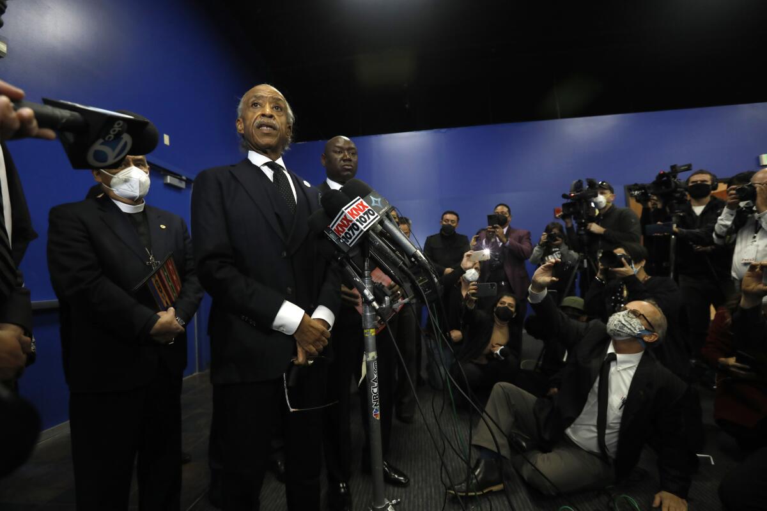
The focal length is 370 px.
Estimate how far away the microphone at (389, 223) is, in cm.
94.6
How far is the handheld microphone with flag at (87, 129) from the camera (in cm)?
58.9
